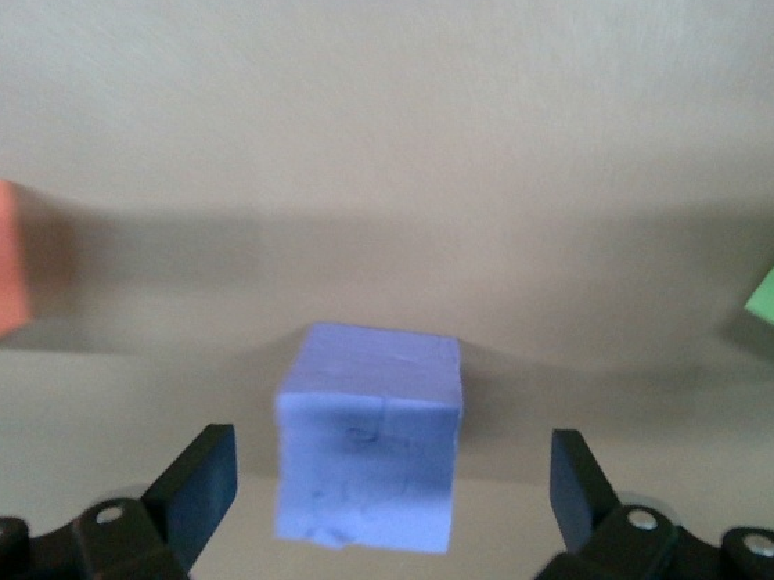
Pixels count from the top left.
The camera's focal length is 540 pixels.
**With the gripper heading straight on, would it miss the purple block at column 370, row 403 by more than 0.03 meters? (yes/no)**
no

**Direction in the image for moving the orange block at column 3, row 283 to the purple block at column 370, row 403? Answer up or down.**
down

**If the gripper travels 0.03 meters the way it's pointing, do its fingertips pass the point level with the orange block at column 3, row 283? (yes/no)**
no

**Versus the purple block at column 370, row 403, is the orange block at column 3, row 283 further right or further left in the image?**
left

